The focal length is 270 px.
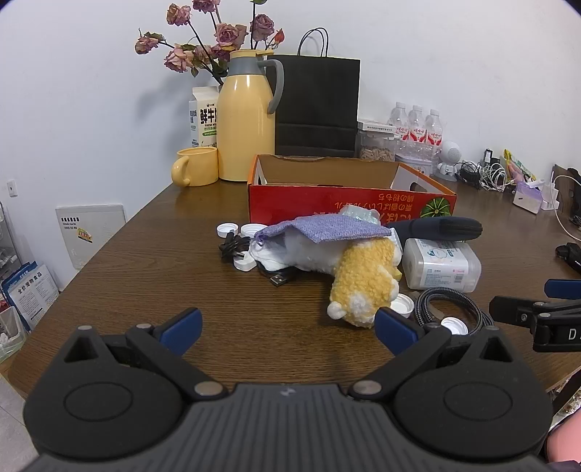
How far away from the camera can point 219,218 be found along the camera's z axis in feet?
1.398

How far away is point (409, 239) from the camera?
300mm

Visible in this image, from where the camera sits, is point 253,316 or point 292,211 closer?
point 253,316

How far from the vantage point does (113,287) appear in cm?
25.8

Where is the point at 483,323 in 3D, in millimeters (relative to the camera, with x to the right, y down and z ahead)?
(197, 82, 214)

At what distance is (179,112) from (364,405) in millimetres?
913

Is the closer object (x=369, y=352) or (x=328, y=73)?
(x=369, y=352)

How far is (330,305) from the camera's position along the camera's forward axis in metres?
0.212

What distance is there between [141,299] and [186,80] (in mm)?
750

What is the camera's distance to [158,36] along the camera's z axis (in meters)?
0.498

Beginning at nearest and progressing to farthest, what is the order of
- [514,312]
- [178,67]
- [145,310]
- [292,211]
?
[514,312] → [145,310] → [292,211] → [178,67]

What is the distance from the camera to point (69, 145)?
2.515 ft

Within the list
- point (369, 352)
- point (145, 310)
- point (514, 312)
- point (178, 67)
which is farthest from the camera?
point (178, 67)

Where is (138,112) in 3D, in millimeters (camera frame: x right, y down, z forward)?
(-510, -444, 739)

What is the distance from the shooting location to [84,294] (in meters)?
0.242

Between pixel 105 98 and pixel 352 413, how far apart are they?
1088mm

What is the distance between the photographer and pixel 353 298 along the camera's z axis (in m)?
0.207

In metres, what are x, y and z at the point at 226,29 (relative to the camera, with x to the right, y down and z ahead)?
(-0.145, -0.488, 0.464)

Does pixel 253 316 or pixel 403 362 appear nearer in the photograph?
pixel 403 362

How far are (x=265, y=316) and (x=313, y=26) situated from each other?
82.3 cm

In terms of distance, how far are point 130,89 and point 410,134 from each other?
939 millimetres

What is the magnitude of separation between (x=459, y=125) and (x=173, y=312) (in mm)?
1001

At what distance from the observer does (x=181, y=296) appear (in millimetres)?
258
